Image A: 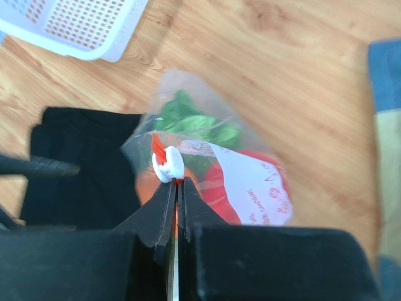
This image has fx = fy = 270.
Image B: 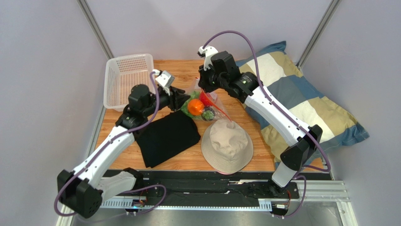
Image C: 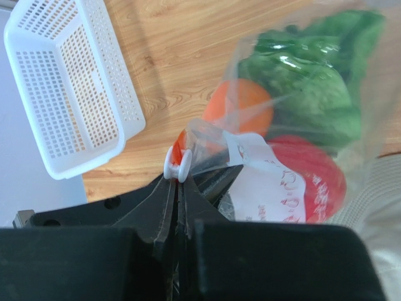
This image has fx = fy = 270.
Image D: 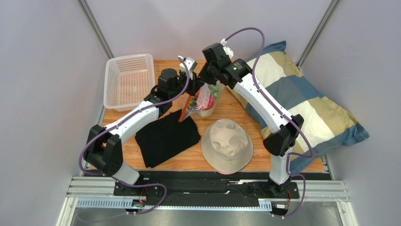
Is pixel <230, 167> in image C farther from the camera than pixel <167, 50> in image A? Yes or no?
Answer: No.
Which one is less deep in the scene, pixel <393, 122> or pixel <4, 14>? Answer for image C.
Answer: pixel <393, 122>
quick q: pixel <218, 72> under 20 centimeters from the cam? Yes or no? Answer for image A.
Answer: No.
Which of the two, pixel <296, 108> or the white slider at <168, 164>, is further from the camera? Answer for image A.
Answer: pixel <296, 108>
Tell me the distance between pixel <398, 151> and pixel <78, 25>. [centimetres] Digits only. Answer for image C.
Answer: 61.0
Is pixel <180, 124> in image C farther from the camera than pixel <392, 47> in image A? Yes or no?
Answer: Yes.
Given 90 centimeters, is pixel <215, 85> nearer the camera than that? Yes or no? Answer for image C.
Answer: Yes.
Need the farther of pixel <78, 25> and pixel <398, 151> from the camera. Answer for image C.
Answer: pixel <78, 25>
